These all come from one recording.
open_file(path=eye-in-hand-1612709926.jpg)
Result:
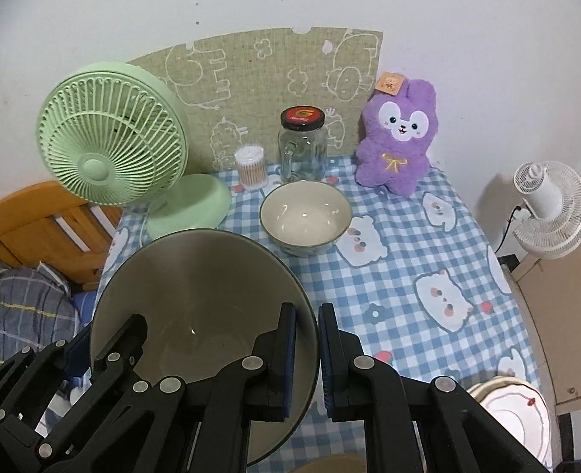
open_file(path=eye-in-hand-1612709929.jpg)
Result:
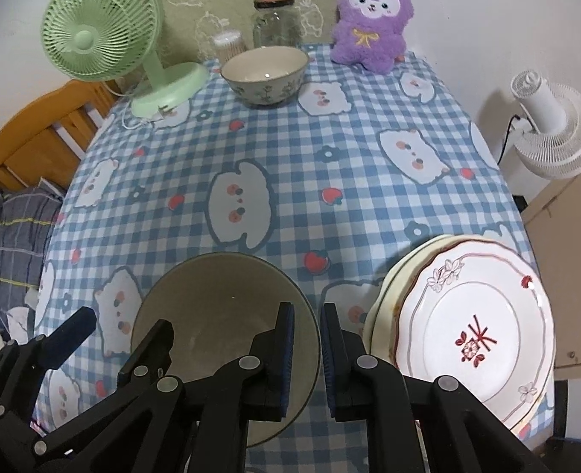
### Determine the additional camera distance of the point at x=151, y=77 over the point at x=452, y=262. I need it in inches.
7.8

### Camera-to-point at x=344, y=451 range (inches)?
6.7

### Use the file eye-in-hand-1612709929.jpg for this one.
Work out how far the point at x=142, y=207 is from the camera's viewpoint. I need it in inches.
12.1

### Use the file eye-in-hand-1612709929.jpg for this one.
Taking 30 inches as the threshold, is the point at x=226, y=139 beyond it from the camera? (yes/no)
no

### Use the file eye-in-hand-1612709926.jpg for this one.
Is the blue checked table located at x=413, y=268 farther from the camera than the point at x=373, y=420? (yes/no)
yes

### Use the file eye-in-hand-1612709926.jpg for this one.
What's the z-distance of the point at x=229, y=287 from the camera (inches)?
5.8

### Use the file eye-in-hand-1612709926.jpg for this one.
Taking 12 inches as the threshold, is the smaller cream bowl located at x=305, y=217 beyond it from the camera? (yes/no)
yes

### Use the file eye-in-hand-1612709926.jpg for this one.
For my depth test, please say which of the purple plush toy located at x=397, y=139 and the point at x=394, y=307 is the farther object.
purple plush toy located at x=397, y=139

